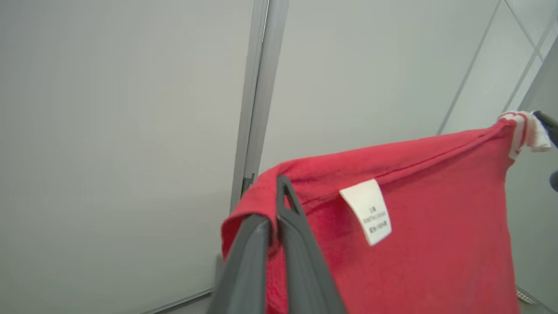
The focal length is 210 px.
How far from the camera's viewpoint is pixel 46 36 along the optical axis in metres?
0.266
